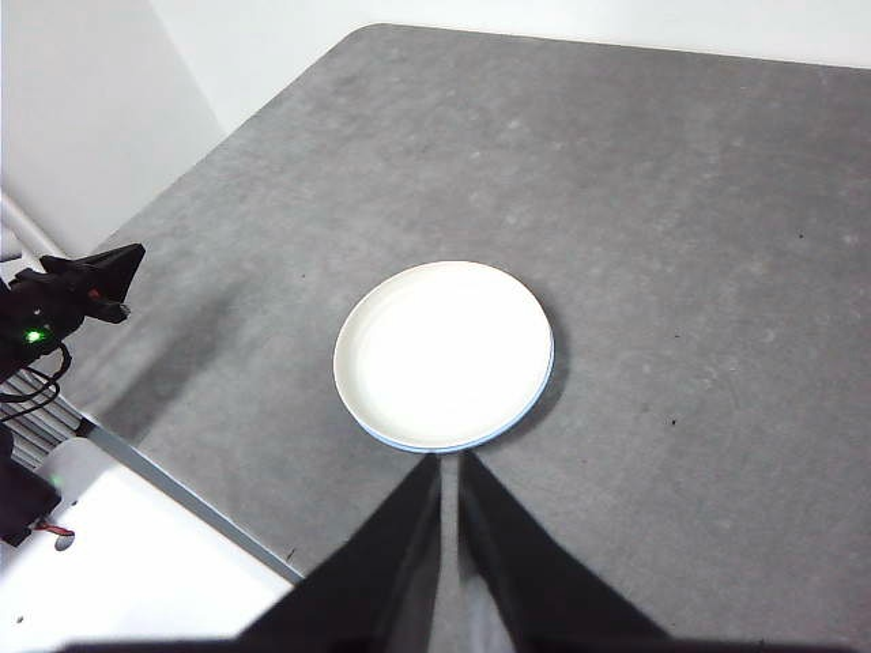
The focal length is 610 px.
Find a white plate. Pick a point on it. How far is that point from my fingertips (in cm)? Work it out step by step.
Where the fingertips would meet: pixel (451, 472), depth ≈ 12.3 cm
White plate: pixel (442, 359), depth ≈ 57.6 cm
Ahead = object depth - fingertip depth = 57.6 - 12.3 = 45.3 cm
Right of the fingertips ≈ -0.4 cm
Down from the fingertips ≈ 0.3 cm
Distance = √(ahead² + right² + down²) = √(45.3² + (-0.4)² + 0.3²) = 45.3 cm
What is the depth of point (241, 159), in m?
0.880
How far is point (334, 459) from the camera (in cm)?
55.4
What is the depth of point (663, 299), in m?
0.573
